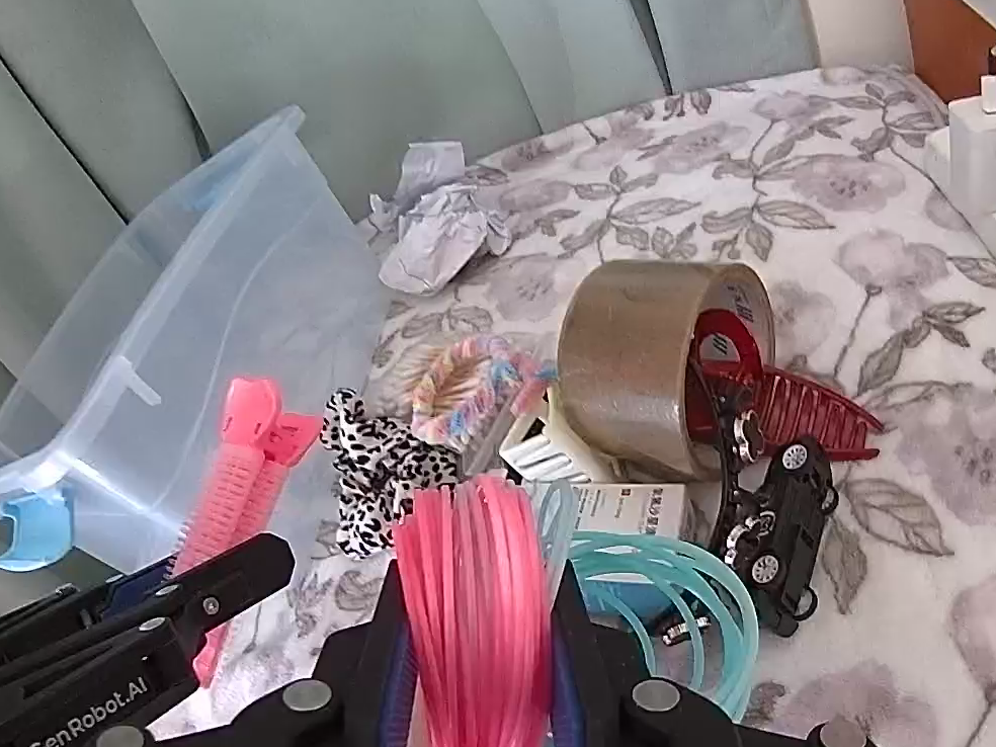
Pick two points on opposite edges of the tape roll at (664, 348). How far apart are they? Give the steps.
Real size ≈ 8.0 cm
Edges: (660, 477), (669, 263)
Size in pixels = √((669 - 660)² + (477 - 263)²) = 214 px
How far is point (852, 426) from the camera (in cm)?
21.9
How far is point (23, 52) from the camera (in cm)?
35.9
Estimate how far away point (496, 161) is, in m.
0.507
